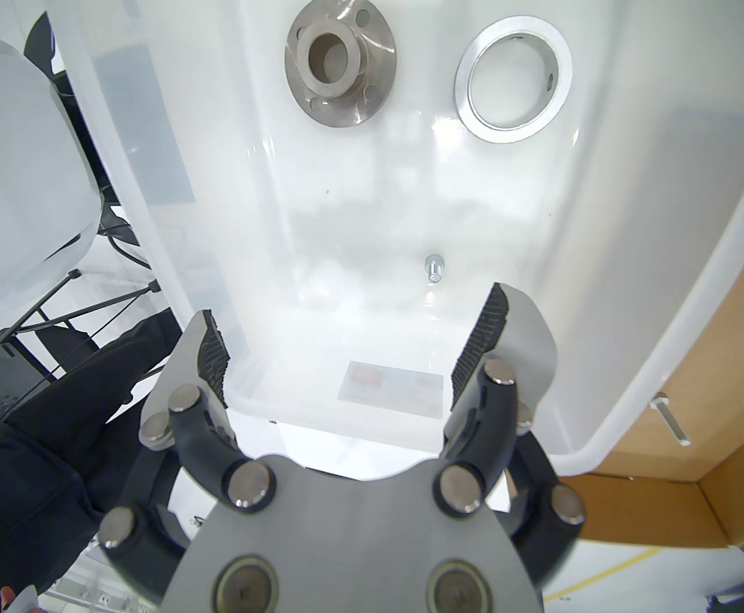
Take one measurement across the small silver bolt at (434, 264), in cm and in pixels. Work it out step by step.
Physical size ≈ 2.0 cm
Opposite edges: (434, 254), (434, 284)
Size in the image = 284 − 254 = 30 px
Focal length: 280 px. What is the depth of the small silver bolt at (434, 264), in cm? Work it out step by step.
Distance = focal length × physical size ÷ size in the image = 280 × 2.0 ÷ 30 = 18.7 cm
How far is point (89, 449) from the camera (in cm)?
62.5
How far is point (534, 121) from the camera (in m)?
0.13
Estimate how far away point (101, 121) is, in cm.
9.6
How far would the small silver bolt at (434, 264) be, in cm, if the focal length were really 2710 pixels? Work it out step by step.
Distance = focal length × physical size ÷ size in the image = 2710 × 2.0 ÷ 30 = 180.7 cm
